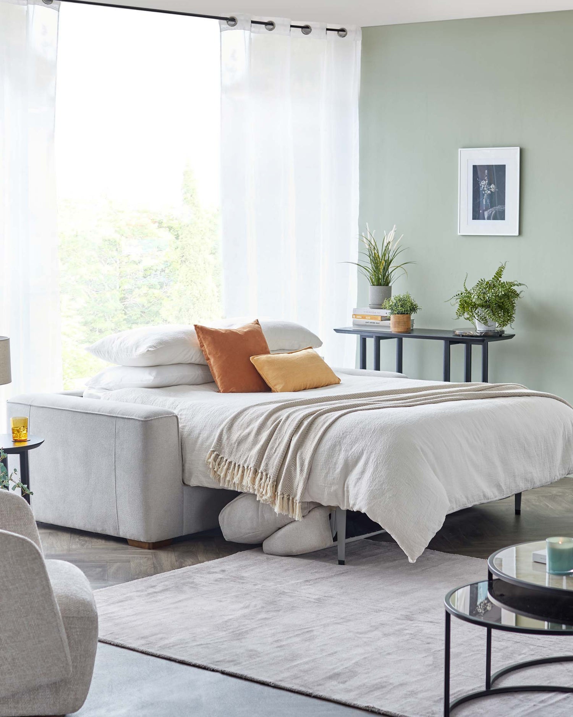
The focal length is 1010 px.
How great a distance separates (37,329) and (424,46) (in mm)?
3180

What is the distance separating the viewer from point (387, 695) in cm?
285

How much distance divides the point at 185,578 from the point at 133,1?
3467 millimetres

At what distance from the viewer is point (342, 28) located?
678cm

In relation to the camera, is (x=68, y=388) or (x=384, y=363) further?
(x=68, y=388)

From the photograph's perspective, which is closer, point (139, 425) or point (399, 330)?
point (139, 425)

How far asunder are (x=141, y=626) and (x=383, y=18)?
14.8 ft

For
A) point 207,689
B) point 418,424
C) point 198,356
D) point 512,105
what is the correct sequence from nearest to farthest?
point 207,689, point 418,424, point 198,356, point 512,105

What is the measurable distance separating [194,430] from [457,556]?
4.22 ft

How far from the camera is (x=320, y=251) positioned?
271 inches

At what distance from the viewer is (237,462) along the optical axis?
14.4 ft

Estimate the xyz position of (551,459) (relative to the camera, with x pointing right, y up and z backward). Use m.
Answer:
(1.23, -0.47, -4.69)

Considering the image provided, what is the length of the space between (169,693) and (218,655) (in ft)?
0.96

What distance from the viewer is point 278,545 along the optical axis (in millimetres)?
4273

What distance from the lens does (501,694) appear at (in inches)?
112

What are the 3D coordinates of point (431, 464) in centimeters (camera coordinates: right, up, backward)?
(58, -43, -406)

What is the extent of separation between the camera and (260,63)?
6523mm

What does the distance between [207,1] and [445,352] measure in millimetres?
2540

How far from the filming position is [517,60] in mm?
6309

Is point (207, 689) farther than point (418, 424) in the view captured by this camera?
No

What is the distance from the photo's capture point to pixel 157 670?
3053 mm

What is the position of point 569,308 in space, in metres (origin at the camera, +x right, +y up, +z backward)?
(1.75, 0.31, -6.21)

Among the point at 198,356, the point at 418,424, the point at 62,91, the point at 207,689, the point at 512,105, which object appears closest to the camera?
the point at 207,689
